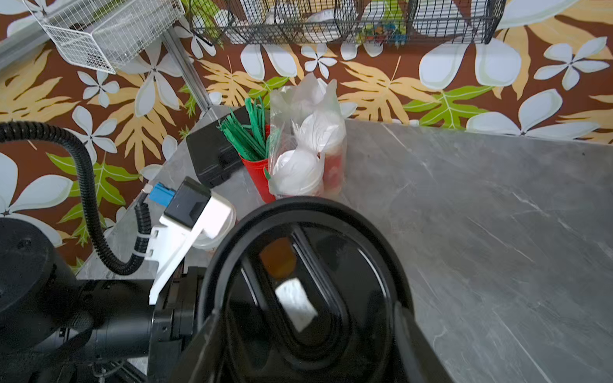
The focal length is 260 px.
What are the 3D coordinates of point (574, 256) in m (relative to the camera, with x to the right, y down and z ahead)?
(0.451, 0.100, 0.477)

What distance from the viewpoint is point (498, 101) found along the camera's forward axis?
60.7 centimetres

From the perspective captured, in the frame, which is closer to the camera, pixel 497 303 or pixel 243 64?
pixel 497 303

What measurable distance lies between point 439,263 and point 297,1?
59.7 cm

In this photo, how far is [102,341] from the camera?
18.9 centimetres

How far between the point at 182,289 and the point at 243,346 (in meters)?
0.149

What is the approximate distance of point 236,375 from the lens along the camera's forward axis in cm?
8.8

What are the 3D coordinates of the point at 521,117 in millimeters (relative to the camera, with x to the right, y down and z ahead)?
(483, -157, 617)

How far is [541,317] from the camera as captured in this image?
1.436ft

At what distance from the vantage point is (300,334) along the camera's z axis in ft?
0.319

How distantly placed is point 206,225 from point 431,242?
45.9cm

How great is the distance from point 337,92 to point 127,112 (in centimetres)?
61.7

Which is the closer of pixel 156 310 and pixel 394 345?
pixel 394 345

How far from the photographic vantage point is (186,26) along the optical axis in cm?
74.8

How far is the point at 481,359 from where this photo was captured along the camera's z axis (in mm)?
423

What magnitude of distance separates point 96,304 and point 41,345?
0.118ft

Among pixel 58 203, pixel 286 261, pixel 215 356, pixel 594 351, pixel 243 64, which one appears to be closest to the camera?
pixel 215 356

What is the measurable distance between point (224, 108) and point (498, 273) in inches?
34.95

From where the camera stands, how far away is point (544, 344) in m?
0.420

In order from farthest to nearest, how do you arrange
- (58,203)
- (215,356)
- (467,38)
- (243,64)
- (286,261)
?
(243,64), (58,203), (467,38), (286,261), (215,356)

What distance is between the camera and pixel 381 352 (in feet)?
0.296

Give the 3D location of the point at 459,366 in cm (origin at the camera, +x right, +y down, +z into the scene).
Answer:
(22.9, 24.6, 42.3)

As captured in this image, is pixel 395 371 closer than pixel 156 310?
Yes
